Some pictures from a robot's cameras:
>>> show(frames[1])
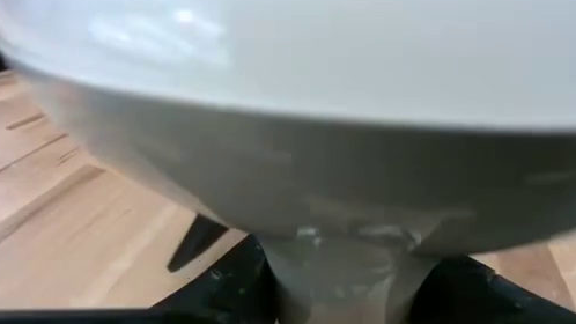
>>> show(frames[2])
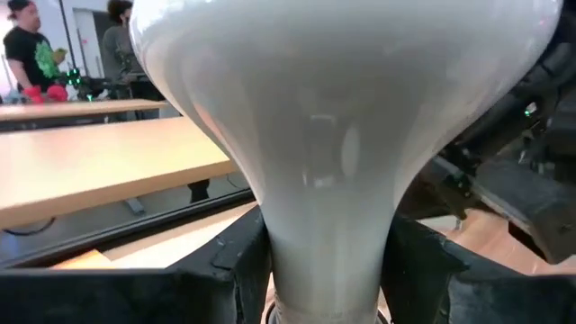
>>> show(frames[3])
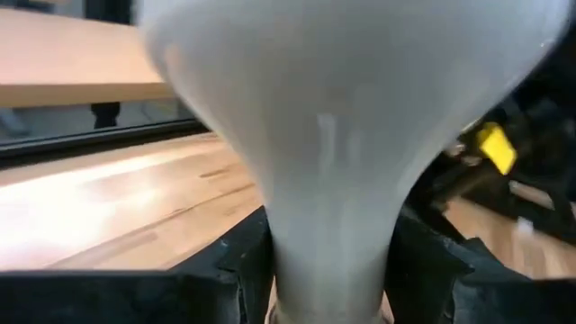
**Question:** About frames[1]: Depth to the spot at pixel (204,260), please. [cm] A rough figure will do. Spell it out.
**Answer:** twenty-one centimetres

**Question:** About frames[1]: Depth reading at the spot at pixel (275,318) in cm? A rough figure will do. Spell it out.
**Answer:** nine centimetres

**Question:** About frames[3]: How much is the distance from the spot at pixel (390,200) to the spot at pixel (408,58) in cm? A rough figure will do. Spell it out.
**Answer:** three centimetres

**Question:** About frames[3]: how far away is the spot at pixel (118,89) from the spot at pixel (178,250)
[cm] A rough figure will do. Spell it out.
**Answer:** twenty-seven centimetres

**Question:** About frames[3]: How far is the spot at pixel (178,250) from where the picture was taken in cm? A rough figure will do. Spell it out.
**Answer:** twenty-one centimetres

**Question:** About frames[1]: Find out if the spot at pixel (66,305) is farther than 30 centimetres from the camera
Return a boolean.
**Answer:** false

